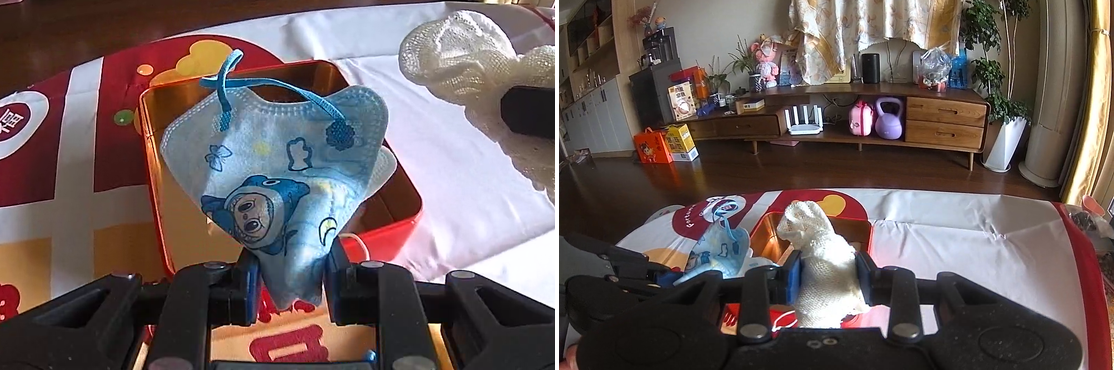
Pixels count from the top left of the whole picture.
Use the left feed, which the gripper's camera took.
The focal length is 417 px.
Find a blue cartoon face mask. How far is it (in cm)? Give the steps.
Location: (274, 158)
Opposite edges: (179, 117), (353, 214)
Size in pixels = sqrt((353 - 179)**2 + (214 - 117)**2) = 199 px
True size ~ 7.4 cm
Distance from the camera = focal length * true size / size in pixels = 417 * 7.4 / 199 = 15.5 cm
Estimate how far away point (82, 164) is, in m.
0.35
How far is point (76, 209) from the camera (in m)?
0.32
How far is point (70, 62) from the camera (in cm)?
121.4
